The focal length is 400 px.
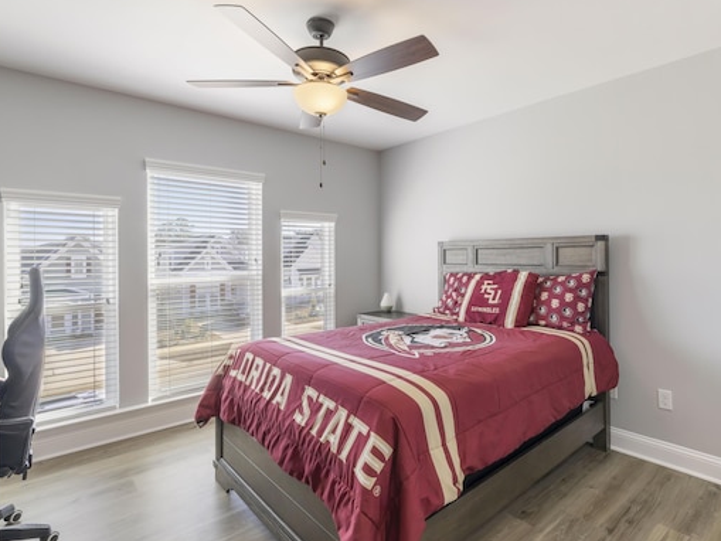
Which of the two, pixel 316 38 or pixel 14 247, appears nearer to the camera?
pixel 316 38

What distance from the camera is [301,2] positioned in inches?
75.4

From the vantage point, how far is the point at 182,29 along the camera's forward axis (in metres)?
2.21

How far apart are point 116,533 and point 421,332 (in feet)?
6.21

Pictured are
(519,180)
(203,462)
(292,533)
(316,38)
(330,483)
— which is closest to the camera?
(330,483)

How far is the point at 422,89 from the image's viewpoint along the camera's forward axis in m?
2.88

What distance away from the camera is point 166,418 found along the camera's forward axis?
3.34 metres

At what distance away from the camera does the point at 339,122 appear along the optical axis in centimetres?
365

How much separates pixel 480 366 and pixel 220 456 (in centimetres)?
164

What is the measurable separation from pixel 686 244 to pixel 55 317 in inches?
166

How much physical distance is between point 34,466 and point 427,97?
3.70 meters

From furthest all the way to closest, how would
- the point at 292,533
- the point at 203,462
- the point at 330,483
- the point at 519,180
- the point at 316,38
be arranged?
the point at 519,180 > the point at 203,462 > the point at 316,38 > the point at 292,533 > the point at 330,483

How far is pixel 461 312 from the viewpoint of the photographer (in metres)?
3.12

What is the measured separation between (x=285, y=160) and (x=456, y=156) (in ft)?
5.46

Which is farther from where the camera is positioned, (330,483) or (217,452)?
(217,452)

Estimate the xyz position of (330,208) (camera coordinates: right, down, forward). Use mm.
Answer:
(-298, -662, 4259)

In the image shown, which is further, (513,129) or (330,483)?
(513,129)

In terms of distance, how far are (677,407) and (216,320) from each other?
3.50 meters

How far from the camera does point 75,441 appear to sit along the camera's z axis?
2.97 m

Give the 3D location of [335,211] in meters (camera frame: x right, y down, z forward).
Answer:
(-0.25, -0.64, 4.29)

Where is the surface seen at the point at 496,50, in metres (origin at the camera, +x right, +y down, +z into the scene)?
(0.82, -1.32, 2.29)

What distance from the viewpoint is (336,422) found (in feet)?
5.16

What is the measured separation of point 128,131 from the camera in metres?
3.15
